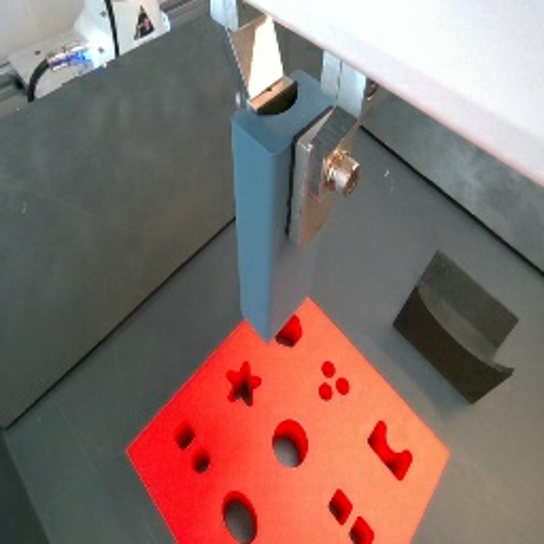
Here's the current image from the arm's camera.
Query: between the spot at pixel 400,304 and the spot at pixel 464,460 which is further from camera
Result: the spot at pixel 400,304
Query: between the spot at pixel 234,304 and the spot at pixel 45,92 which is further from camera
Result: the spot at pixel 45,92
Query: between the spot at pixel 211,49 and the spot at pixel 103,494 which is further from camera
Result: the spot at pixel 211,49
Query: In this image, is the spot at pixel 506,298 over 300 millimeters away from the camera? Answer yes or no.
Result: yes
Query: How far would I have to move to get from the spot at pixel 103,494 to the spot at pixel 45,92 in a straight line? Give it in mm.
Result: 520 millimeters
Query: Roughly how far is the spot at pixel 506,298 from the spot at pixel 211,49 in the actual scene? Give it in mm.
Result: 506 millimeters
